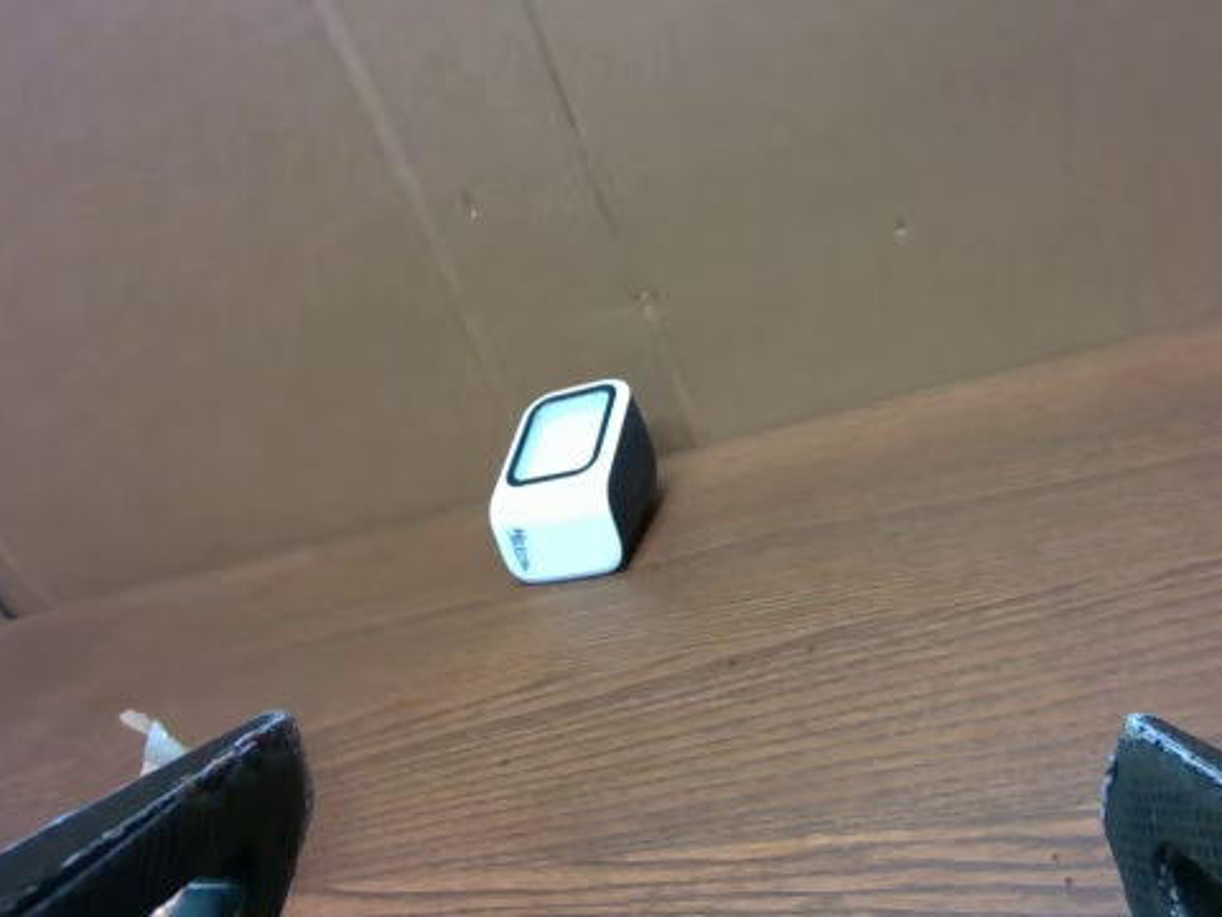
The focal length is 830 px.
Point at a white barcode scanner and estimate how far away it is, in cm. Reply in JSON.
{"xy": [571, 500], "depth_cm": 51.5}
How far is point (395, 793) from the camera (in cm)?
40.9
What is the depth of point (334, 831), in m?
0.40
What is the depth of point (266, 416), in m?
0.74
